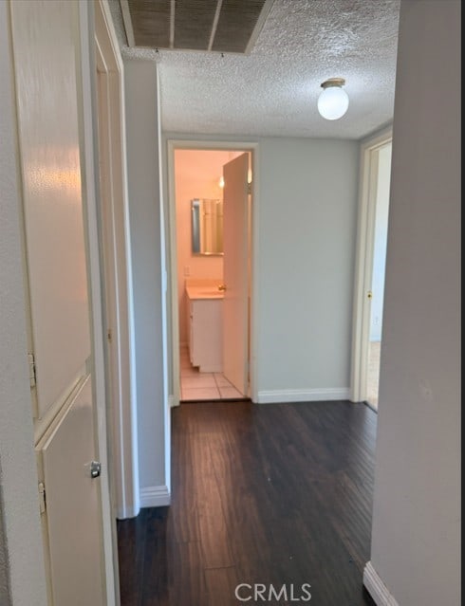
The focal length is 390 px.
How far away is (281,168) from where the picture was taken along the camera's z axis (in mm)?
3318

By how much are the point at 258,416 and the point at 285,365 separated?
0.54 metres

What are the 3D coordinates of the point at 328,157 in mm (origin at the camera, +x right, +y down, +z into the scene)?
(830, -1251, 3350)

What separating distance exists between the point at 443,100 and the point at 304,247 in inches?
90.2

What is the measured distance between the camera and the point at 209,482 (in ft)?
7.72

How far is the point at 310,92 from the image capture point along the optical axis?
2.35m

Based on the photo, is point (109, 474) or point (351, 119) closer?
point (109, 474)

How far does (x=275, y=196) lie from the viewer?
11.0 ft

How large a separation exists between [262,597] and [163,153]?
294 cm

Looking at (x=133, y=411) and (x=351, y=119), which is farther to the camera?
(x=351, y=119)

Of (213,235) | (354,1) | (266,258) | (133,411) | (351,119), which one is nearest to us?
(354,1)

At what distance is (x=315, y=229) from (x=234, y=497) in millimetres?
2257

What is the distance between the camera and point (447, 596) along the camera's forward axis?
1172 millimetres

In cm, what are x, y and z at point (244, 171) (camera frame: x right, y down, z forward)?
(10, -116, 341)

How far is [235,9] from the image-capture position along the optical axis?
1.48 m

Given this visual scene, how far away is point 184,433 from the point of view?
9.70 ft

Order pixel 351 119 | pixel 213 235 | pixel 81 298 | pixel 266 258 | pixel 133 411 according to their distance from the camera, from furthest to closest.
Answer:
1. pixel 213 235
2. pixel 266 258
3. pixel 351 119
4. pixel 133 411
5. pixel 81 298

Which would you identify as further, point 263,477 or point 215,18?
point 263,477

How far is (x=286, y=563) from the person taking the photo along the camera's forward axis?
174 cm

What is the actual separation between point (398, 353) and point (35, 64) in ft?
4.42

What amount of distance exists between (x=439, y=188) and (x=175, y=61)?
1.45 m

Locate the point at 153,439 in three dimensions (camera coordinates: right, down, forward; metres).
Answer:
(-0.43, 0.73, 2.09)

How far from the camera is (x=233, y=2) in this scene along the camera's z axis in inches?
56.8
